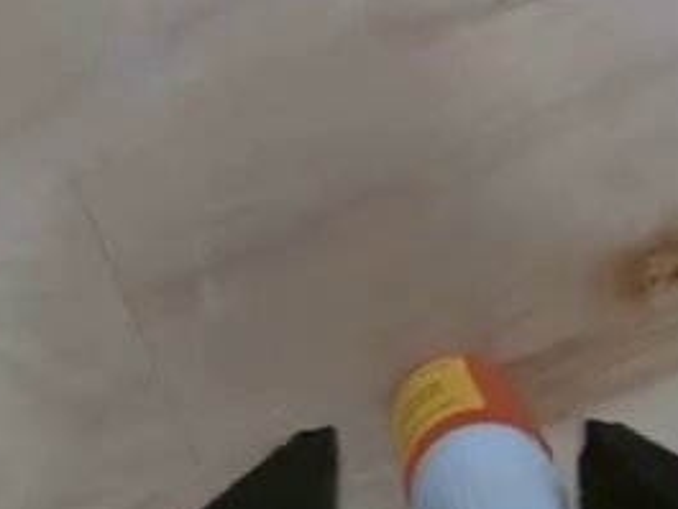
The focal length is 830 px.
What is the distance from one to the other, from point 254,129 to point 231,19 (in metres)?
0.015

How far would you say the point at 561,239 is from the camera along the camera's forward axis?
0.408 feet

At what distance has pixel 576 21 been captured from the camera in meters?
0.118

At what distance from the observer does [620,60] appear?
0.393 feet

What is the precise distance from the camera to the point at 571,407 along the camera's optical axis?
12.9 centimetres

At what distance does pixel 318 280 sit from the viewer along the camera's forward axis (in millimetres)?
123

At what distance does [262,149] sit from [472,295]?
1.49 inches

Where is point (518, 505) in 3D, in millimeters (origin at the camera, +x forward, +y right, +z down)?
(89, 20, 28)

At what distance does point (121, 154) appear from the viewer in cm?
11.8

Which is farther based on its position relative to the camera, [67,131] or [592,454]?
[67,131]

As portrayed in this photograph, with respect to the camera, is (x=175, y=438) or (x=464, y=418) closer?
(x=464, y=418)

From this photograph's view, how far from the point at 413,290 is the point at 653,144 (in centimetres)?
4.2

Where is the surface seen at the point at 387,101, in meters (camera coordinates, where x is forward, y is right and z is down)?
(0.119, 0.007, -0.022)

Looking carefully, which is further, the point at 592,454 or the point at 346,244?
the point at 346,244

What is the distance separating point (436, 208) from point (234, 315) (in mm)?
34

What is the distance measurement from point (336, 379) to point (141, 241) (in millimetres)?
35

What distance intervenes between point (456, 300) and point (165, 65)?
0.176 feet

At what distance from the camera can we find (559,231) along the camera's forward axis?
0.124m

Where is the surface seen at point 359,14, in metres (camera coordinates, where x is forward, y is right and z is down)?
(0.116, 0.003, -0.033)

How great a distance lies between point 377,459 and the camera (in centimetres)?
12.9

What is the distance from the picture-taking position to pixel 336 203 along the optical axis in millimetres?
121
